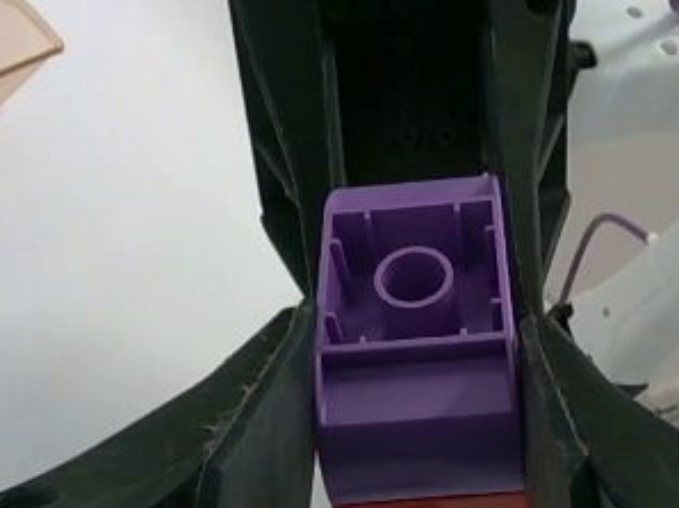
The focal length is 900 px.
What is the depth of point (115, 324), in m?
0.516
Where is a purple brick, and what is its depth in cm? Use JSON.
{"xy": [418, 413], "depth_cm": 13.4}
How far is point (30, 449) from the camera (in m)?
0.433
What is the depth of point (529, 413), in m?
0.120
